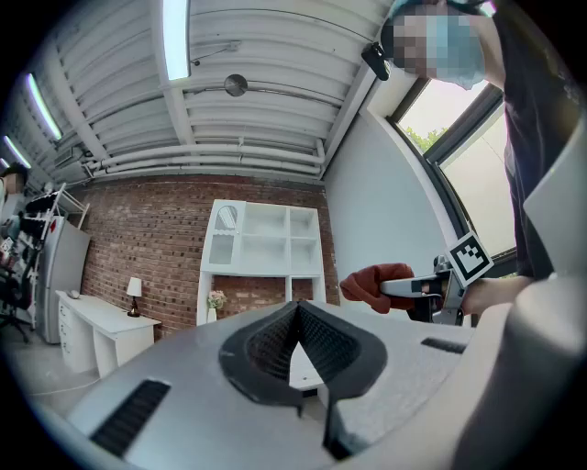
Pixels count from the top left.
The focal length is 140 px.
If you stretched a string from the spot at (261, 108) straight to the cloth @ (372, 285), how long would it be? Measure in centimeters. Return JSON.
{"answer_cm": 195.1}
Estimate depth: the cloth @ (372, 285). Measure in centimeters. Return JSON.
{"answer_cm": 22.3}
Camera distance of the spot at (356, 147)? Measure in centimeters. Return JSON.
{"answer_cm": 129.8}
I'd like to know which is nearer the camera: the spot at (407, 206) or the spot at (386, 185). Return JSON.
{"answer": "spot at (407, 206)"}
